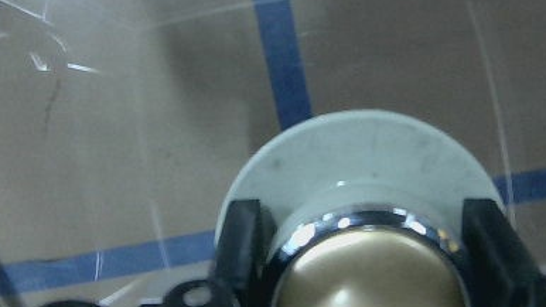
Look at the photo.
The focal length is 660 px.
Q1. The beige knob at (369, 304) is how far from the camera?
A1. The z-distance from the camera to the beige knob at (369, 304) is 132mm.

